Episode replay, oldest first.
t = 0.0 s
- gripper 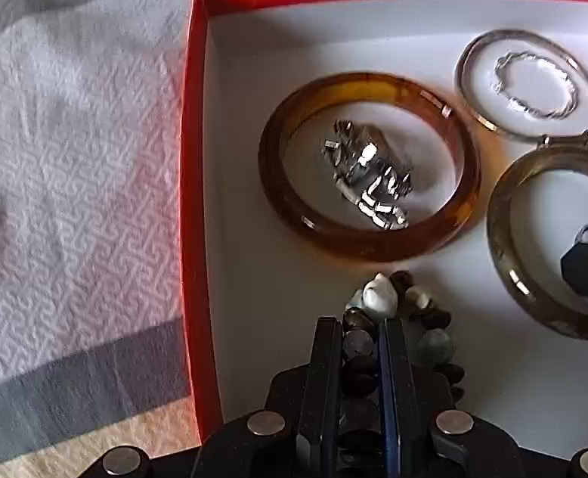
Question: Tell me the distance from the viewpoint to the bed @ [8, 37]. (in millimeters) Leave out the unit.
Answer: 198

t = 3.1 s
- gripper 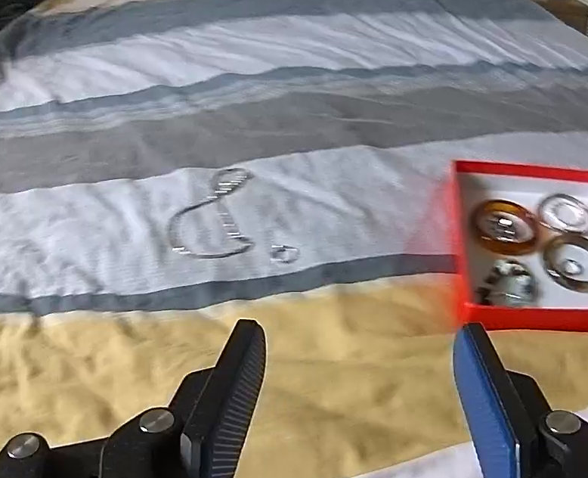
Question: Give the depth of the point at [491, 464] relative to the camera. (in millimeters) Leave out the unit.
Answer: 74

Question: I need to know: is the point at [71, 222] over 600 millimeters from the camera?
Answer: nope

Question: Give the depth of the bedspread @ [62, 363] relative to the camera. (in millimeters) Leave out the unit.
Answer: 354

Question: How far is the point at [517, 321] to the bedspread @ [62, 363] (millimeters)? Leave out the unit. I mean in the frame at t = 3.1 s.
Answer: 382

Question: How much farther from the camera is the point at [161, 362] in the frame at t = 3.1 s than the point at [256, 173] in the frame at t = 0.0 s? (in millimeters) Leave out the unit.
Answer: 198

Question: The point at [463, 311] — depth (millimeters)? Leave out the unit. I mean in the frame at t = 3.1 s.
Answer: 357

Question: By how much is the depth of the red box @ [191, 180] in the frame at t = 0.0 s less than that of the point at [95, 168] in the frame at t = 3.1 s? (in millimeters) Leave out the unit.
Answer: 440

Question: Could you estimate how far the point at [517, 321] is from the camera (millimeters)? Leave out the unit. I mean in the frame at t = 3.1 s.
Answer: 346

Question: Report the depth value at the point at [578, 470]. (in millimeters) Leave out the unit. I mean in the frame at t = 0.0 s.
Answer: 61

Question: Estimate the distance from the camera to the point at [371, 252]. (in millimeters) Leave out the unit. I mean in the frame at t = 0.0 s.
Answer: 142

